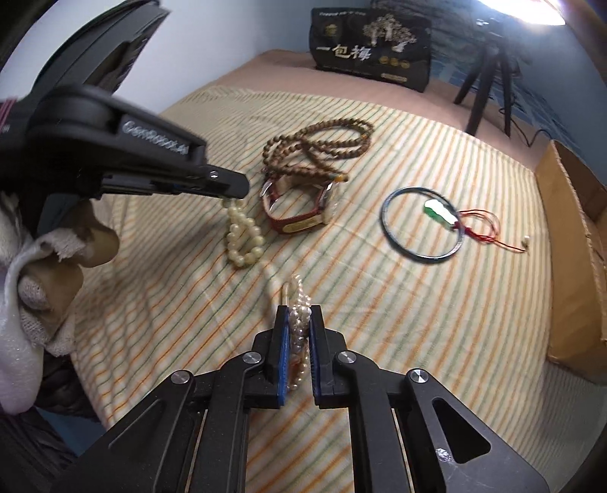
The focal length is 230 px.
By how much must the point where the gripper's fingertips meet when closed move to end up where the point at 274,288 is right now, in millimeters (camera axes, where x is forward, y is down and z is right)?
(23, -13, -17)

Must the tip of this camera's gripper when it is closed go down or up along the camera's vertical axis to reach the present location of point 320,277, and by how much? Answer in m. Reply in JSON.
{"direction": "up", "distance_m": 0.020}

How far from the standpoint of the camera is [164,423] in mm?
43

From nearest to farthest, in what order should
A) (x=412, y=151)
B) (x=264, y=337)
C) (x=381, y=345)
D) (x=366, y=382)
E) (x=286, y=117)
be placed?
(x=366, y=382)
(x=264, y=337)
(x=381, y=345)
(x=412, y=151)
(x=286, y=117)

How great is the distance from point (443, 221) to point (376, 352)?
0.115m

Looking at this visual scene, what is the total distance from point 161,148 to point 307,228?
11.9cm

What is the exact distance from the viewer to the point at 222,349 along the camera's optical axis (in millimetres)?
136

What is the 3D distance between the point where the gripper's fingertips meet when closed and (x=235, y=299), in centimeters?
5.0

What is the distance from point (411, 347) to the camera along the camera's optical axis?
0.395 ft

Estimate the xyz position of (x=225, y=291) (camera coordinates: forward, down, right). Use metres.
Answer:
(0.157, 0.027, -0.052)

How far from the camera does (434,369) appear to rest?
0.363 feet

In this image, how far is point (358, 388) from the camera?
0.199 feet

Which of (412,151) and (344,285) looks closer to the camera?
(344,285)

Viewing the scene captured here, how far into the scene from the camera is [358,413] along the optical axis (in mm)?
52

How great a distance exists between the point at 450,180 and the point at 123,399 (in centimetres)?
34.8

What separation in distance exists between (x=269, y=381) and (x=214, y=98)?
454mm

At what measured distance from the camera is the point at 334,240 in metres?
0.164

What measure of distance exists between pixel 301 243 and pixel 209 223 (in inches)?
3.30

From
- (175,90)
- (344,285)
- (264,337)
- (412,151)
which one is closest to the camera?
(264,337)

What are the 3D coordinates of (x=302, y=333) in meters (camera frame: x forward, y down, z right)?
(0.109, 0.040, 0.002)

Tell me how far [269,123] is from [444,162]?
21.4 centimetres

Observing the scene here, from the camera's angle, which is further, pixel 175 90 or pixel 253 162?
pixel 175 90

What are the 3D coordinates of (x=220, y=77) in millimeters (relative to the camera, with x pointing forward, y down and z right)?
(432, -432, -194)

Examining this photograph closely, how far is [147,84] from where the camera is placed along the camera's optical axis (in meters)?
0.311

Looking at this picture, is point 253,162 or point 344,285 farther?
point 253,162

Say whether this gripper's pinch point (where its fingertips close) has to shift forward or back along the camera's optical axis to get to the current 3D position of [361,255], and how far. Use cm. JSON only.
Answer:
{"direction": "forward", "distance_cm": 2.6}

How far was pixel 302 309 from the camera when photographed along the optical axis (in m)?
0.116
